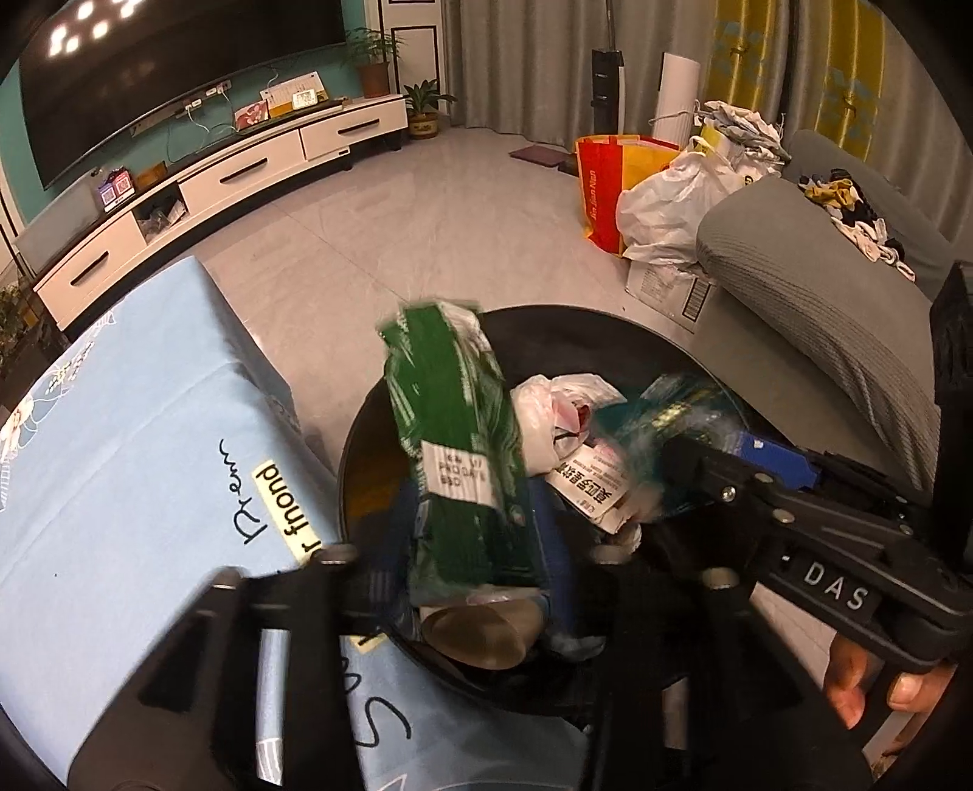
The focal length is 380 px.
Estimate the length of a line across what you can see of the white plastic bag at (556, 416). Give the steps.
True span ≈ 5.9 cm
Edges: (522, 382), (583, 443)
Span in pixels = √((583 - 522)² + (443 - 382)²) = 86 px
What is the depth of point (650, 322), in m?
0.84
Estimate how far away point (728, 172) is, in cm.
66.4
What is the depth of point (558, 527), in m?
0.09
